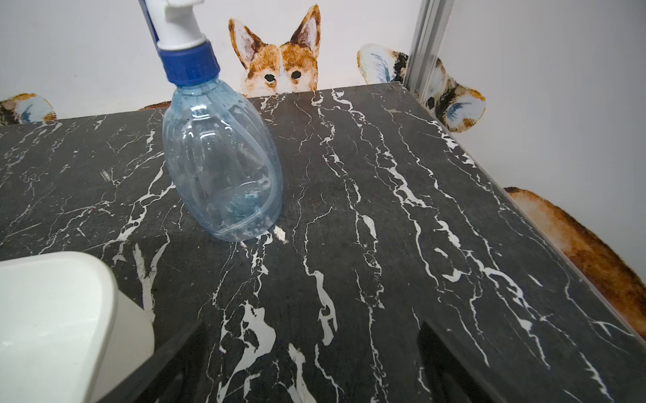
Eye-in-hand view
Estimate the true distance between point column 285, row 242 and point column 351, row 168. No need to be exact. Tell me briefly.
Looks like 12 centimetres.
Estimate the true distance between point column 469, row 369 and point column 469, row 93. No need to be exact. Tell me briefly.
Looks like 38 centimetres.
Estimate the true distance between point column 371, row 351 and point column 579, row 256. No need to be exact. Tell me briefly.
Looks like 24 centimetres.
